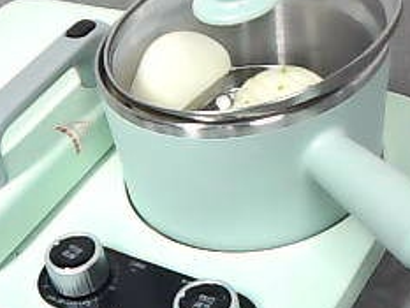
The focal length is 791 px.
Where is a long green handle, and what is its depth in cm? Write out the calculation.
Position in the image: (384, 198)
Edges: (363, 224), (405, 174)
Span in the image = √((405 − 363)² + (224 − 174)²) = 65 px
True span ≈ 2.9 cm
Distance = focal length × true span / span in the image = 791 × 2.9 / 65 = 35.3 cm
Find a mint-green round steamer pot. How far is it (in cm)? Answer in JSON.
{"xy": [243, 180], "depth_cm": 39.8}
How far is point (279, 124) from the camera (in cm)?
37.6
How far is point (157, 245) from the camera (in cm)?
45.4
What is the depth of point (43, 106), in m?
0.491
